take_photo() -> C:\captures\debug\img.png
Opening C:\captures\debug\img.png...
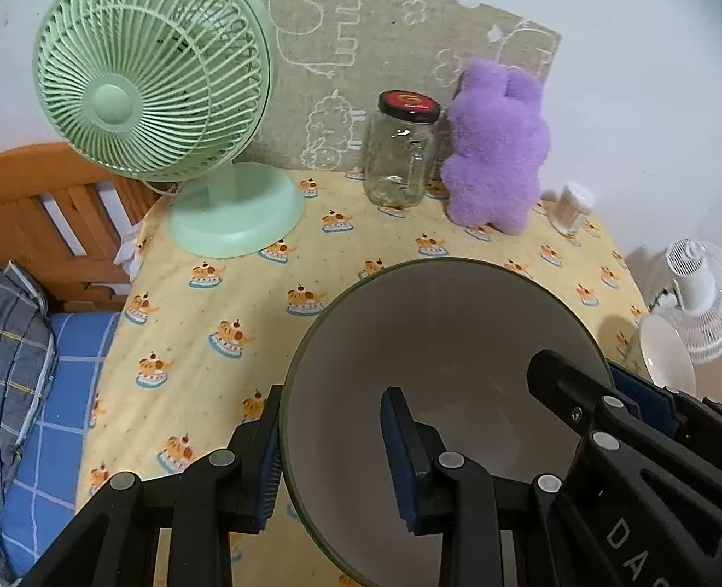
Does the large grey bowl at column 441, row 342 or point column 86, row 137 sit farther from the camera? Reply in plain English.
Point column 86, row 137 is more distant.
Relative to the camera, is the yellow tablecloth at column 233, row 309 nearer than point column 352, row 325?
no
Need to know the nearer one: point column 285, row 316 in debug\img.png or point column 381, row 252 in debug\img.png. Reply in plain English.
Looks like point column 285, row 316 in debug\img.png.
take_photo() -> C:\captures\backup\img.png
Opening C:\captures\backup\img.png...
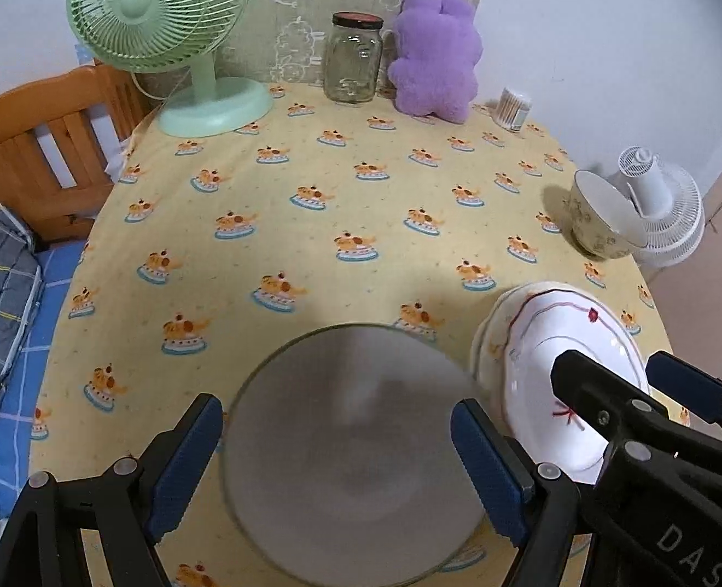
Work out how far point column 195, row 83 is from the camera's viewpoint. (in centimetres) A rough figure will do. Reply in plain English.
Around 36 cm.
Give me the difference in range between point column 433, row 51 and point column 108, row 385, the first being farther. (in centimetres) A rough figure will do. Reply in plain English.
About 18 cm further away.
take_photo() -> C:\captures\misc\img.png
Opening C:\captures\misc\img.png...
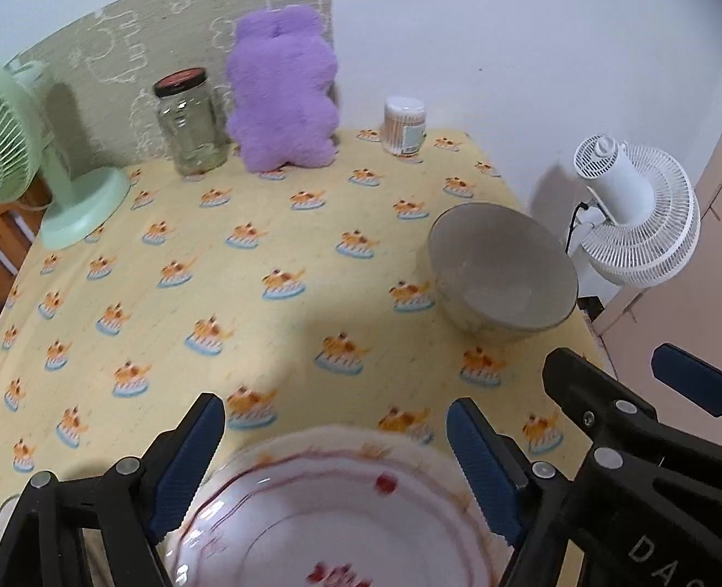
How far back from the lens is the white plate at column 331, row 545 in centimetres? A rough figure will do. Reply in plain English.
Approximately 16 cm.
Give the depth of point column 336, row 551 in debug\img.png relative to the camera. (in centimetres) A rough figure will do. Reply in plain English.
Somewhere near 7 cm.
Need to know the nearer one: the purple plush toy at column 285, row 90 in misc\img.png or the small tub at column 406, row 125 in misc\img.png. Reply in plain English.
It looks like the purple plush toy is nearer.
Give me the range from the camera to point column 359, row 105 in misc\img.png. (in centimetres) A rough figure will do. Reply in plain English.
I'd say 45 cm.
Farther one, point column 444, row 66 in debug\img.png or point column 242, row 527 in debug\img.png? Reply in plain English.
My answer is point column 444, row 66 in debug\img.png.
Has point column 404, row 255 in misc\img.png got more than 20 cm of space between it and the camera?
yes
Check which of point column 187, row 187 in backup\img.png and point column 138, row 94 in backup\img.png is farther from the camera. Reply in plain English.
Farther: point column 138, row 94 in backup\img.png
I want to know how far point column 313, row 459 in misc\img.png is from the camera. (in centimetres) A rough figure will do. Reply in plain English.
Somewhere near 17 cm.
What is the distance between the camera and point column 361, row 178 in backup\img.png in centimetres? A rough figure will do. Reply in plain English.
I'd say 36 cm.
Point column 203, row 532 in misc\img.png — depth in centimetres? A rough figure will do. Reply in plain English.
13 cm or so.
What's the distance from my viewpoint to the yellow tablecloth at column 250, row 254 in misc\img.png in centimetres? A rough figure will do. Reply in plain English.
Maybe 32 cm.
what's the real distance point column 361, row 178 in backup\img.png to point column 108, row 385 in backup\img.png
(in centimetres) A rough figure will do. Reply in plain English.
Just about 32 cm.
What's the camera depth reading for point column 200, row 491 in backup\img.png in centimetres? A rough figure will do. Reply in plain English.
The camera is 18 cm from point column 200, row 491 in backup\img.png.
